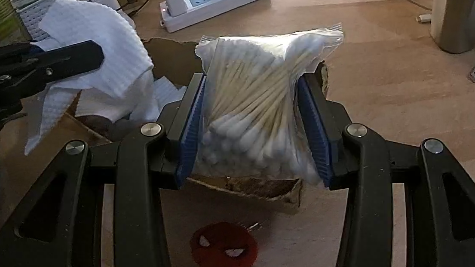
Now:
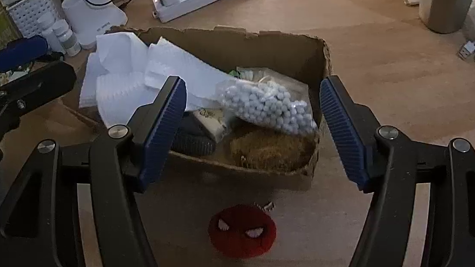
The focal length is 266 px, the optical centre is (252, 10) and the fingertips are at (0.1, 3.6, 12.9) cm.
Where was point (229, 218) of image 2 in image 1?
[211, 235]
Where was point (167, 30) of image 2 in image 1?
[167, 42]
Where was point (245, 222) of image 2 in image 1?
[227, 240]
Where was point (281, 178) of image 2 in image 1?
[264, 202]
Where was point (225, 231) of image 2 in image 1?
[206, 247]
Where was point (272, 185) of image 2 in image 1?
[258, 206]
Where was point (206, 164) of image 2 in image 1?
[190, 181]
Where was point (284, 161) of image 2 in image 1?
[266, 184]
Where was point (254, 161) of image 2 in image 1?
[237, 181]
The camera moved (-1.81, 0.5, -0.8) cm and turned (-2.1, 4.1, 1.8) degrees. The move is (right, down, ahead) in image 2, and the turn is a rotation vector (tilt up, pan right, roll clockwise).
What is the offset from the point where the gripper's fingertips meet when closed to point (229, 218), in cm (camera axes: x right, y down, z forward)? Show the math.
In image 1: (211, 235)
Lens distortion: too large to triangulate
Depth by eye ≈ 14.9 cm
Right of the camera ≈ -1.7 cm
Down from the camera ≈ 15.2 cm
Offset = (right, down, depth) − fingertips = (-1.7, 15.2, 14.9) − (0.1, 3.6, 12.9) = (-1.8, 11.6, 2.0) cm
Between the fingers? no
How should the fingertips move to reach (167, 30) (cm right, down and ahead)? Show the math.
In image 1: (167, 42)
Lens distortion: small
Corrected for the turn = (167, 42) rotated by (2.1, -4.1, -1.8) degrees = (147, 36)
Disparity in x = 147 − 167 = -20 px
Pixels from centre = 147 − 252 = -105 px
Depth = (focal length × move right − pixels from centre × move ahead) ÷ disparity = (266 × (-1.81) − (-105) × (-0.8)) ÷ (-20) = (-481.46 − 84) ÷ (-20) = -565.46 ÷ (-20) = 28.3 cm
Right of the camera ≈ -9.4 cm
Down from the camera ≈ 2.2 cm
Offset = (right, down, depth) − fingertips = (-9.4, 2.2, 28.3) − (0.1, 3.6, 12.9) = (-9.5, -1.4, 15.4) cm
Between the fingers? no
